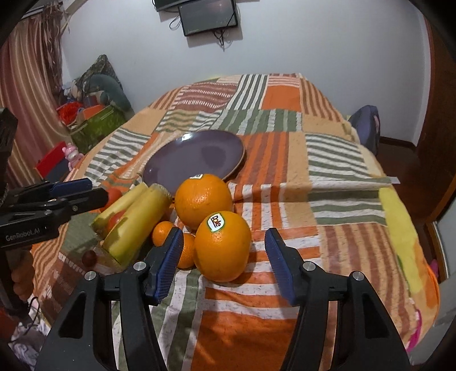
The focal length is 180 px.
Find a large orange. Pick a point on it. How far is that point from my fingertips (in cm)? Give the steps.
Where the fingertips would meet: at (224, 237), depth ~ 12.9 cm
Large orange: at (224, 235), depth ~ 13.1 cm
Forward = object depth - fingertip depth = 13.1 - 12.9 = 0.2 cm
Right of the fingertips ~ 0.0 cm
Down from the fingertips ~ -0.2 cm
Straight-line distance = sqrt(forward**2 + right**2 + down**2) = sqrt(0.2**2 + 0.0**2 + (-0.2)**2) = 0.3 cm
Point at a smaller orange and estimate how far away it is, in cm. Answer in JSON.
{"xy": [160, 232], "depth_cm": 18.4}
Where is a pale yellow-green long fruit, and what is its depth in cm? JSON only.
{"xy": [124, 241], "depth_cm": 15.2}
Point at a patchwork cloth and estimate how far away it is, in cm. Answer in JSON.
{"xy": [284, 186], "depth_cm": 20.8}
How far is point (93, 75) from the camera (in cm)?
103.6
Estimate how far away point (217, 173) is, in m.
0.281
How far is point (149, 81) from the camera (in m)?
1.237
